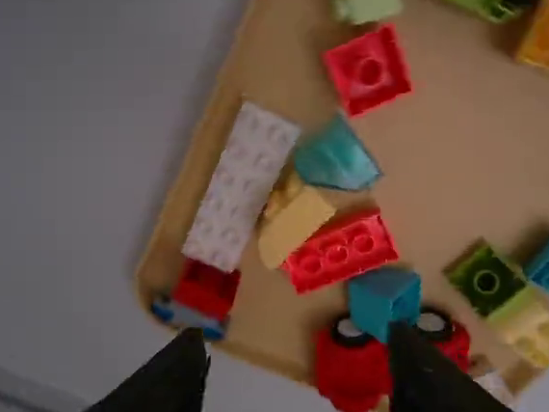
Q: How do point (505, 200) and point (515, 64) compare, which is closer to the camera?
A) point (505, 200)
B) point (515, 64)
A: B)
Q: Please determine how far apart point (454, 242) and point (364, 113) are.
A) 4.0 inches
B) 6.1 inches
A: A)
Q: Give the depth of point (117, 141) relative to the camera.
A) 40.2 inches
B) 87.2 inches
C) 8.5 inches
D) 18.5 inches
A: C)
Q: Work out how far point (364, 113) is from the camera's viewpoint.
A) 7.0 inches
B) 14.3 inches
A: A)
